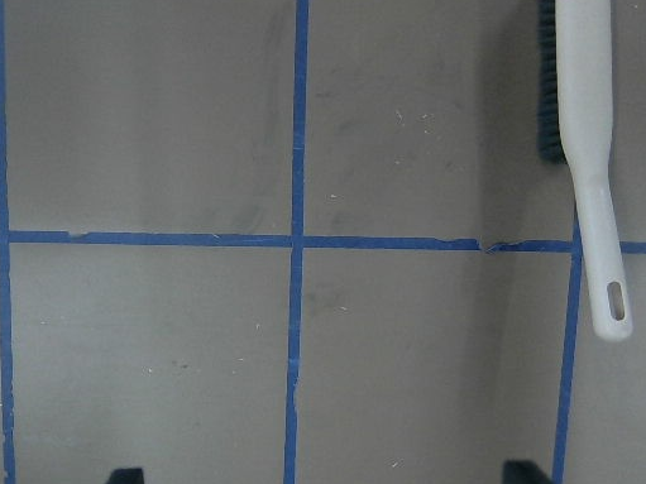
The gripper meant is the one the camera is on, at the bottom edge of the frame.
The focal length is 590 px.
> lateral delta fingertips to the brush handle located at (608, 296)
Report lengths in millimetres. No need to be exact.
221 millimeters right
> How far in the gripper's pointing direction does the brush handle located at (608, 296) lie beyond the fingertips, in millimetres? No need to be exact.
approximately 259 millimeters
